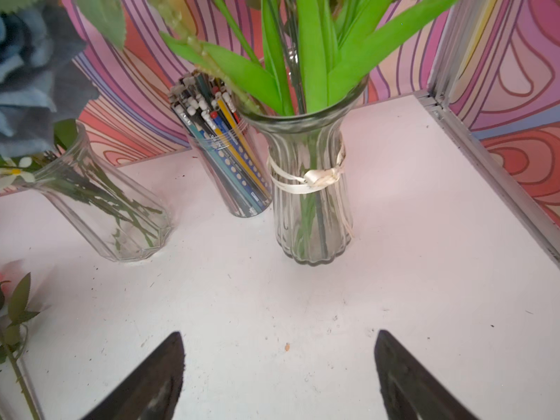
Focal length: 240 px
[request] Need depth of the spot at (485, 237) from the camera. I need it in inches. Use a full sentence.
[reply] The image puts the spot at (485, 237) at a depth of 11.7 inches.
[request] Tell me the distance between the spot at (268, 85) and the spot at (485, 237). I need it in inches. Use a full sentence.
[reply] A string stretched from the spot at (268, 85) to the spot at (485, 237) would measure 12.5 inches.
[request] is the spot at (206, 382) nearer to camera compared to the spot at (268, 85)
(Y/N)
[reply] N
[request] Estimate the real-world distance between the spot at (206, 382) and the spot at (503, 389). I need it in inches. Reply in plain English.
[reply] Straight-line distance, the spot at (206, 382) to the spot at (503, 389): 11.7 inches.
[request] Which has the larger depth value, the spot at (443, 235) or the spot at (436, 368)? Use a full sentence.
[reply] Checking the spot at (443, 235) against the spot at (436, 368), the farther from the camera turns out to be the spot at (443, 235).
